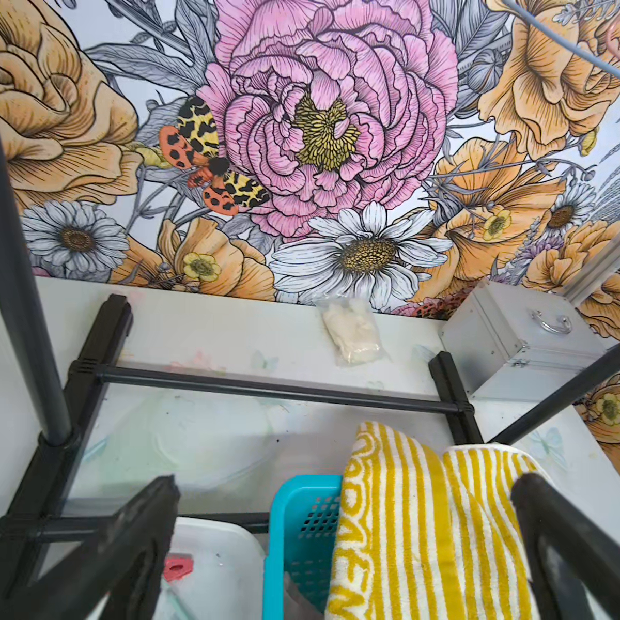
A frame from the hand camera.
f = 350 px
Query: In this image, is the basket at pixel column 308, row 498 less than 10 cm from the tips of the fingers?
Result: No.
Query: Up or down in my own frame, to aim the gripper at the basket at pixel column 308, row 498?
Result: Down.
